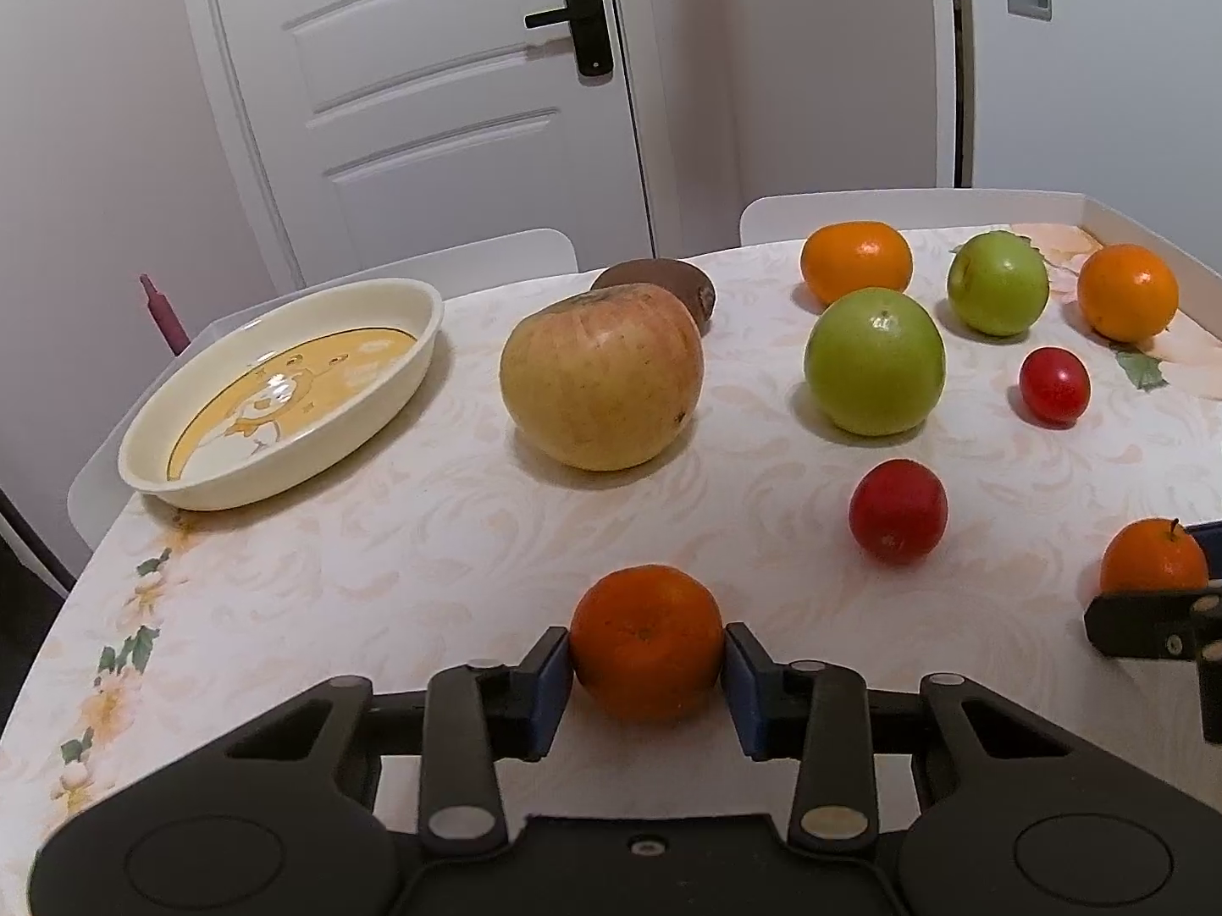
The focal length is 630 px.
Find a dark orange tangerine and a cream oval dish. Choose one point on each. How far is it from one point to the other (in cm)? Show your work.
Dark orange tangerine: pixel (646, 643), depth ≈ 13.6 cm
Cream oval dish: pixel (280, 395), depth ≈ 32.0 cm
Offset across the image ≈ 23.2 cm
Depth offset = 32.0 - 13.6 = 18.4 cm
Total distance = √(offset across the image² + depth offset²) = √(23.2² + 18.4²) = 29.6 cm
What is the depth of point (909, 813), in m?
0.125
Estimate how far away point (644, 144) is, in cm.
108.4
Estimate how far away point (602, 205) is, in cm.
116.3
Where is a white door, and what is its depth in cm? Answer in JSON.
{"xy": [421, 82], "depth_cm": 95.2}
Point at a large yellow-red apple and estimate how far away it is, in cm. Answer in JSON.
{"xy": [603, 380], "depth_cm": 19.7}
